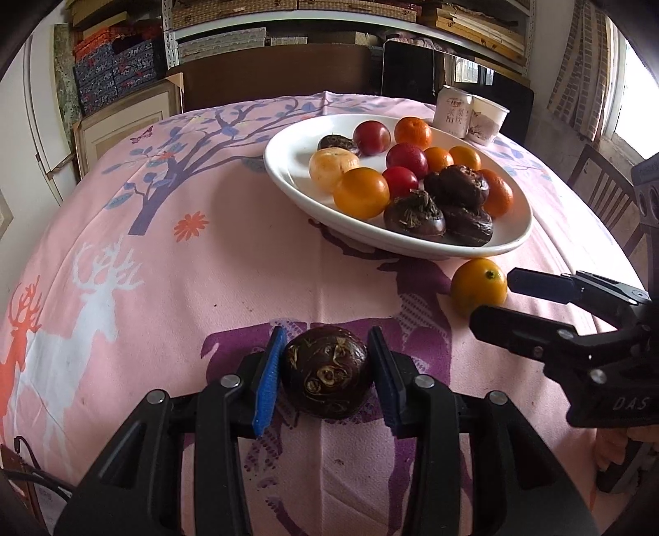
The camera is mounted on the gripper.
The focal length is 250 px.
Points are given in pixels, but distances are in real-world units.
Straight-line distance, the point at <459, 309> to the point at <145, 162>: 41 centimetres.
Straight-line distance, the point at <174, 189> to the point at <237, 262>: 14 centimetres.
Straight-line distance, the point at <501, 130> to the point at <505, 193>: 135 centimetres.
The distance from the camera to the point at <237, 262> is 16 centimetres.
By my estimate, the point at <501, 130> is 98 centimetres from the camera.
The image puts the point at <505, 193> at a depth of 17 centimetres.
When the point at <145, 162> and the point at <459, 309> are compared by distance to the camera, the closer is the point at <459, 309>.
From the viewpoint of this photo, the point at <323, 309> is 14 centimetres away.
